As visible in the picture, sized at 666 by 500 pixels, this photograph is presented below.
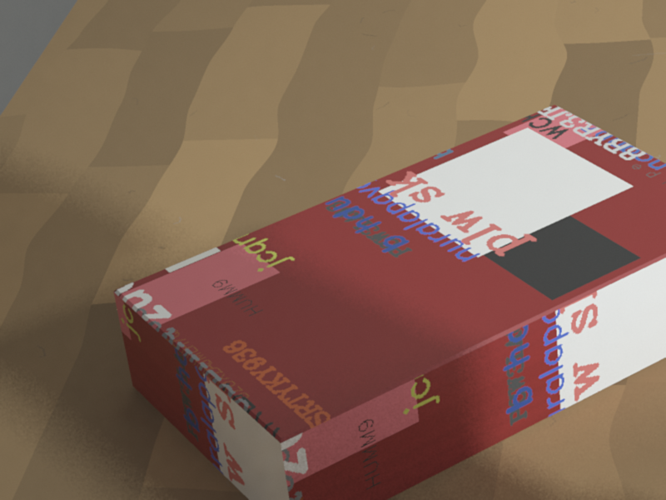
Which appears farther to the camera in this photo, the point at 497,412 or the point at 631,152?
the point at 631,152

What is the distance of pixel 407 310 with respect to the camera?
499 mm

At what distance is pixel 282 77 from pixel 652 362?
23.9 centimetres

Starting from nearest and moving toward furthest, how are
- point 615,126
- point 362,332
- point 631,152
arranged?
point 362,332, point 631,152, point 615,126

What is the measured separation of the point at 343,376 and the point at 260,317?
0.126ft

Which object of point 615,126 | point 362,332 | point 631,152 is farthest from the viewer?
point 615,126

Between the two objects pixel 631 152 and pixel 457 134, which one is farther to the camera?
pixel 457 134

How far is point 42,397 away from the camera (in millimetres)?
544

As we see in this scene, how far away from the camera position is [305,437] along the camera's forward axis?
1.509 ft

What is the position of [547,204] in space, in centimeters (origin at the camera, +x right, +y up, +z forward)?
(6.3, 1.3, 53.8)

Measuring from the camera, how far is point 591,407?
0.511m

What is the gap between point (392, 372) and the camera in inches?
18.71

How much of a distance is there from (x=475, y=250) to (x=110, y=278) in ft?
0.450

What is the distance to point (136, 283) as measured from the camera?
1.725ft

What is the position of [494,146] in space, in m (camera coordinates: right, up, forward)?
(0.051, 0.033, 0.572)

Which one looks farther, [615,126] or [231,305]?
[615,126]

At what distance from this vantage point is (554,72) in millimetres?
688

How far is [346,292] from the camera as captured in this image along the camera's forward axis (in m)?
0.510

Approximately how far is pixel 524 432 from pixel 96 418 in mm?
125

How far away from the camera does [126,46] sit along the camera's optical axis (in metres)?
0.750

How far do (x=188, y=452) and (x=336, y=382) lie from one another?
6.2cm

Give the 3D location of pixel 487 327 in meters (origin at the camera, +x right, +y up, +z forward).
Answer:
(0.041, -0.021, 0.488)

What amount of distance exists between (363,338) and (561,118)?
131 millimetres
